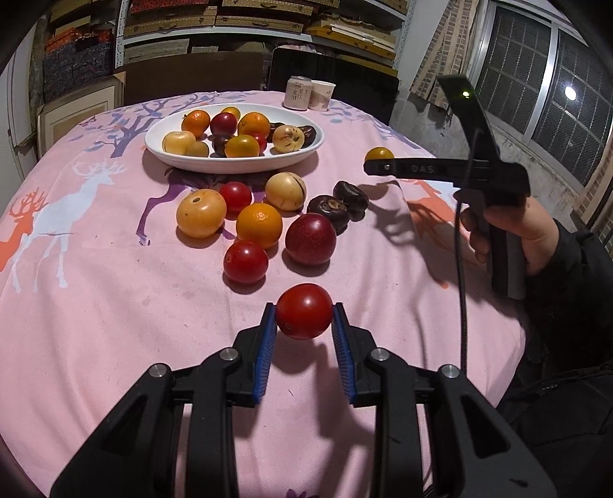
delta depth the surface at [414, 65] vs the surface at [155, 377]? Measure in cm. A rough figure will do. The gap is 115cm.
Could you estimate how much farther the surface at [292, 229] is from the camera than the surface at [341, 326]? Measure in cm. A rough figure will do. Just about 8cm.
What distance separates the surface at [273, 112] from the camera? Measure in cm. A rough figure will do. Approximately 37cm.
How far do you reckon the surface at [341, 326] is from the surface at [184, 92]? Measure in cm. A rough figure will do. 145cm or so.
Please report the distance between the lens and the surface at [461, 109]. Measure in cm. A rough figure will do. That's 14cm.
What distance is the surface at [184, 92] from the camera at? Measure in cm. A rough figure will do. The camera is 97cm from the surface at [184, 92].
